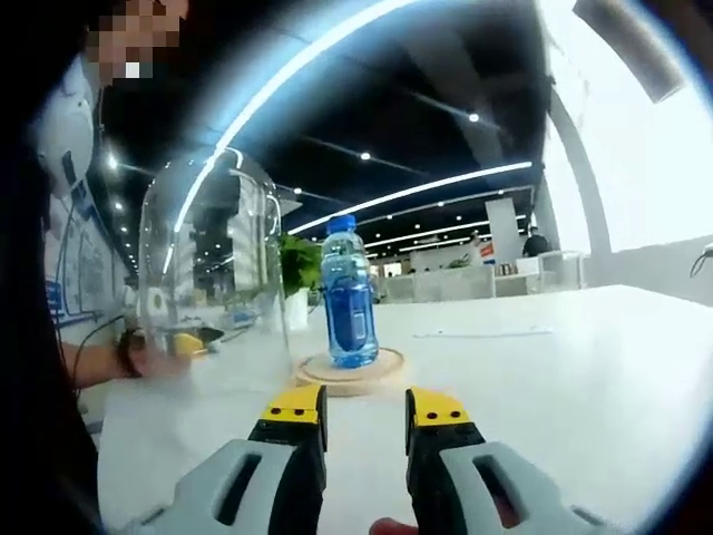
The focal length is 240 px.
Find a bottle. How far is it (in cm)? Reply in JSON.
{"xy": [345, 264], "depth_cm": 30.2}
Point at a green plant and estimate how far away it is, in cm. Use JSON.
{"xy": [301, 256], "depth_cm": 64.8}
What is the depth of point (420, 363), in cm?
32.5
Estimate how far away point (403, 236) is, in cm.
549.1
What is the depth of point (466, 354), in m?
0.328
